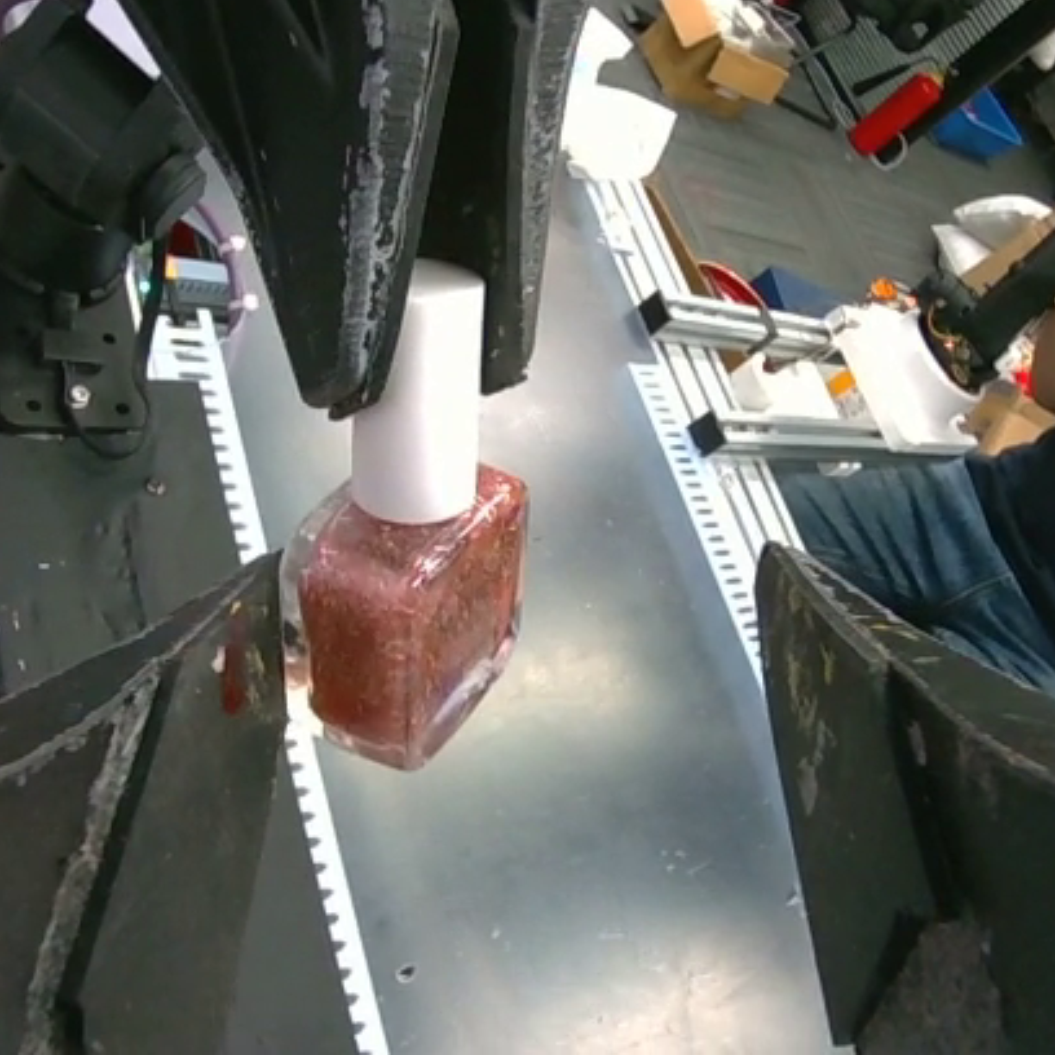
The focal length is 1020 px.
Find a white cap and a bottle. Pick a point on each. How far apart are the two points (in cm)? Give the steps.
White cap: at (417, 433), depth: about 12.2 cm
Bottle: at (402, 570), depth: about 12.2 cm
Gap in the image plane: about 1.7 cm
Depth gap = 12.2 - 12.2 = 0.0 cm
Total distance = sqrt(gap in the image plane^2 + depth gap^2) = sqrt(1.7^2 + 0.0^2) = 1.7 cm
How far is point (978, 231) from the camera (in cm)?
390.5
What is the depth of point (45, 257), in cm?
46.3
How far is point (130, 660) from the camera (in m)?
0.10
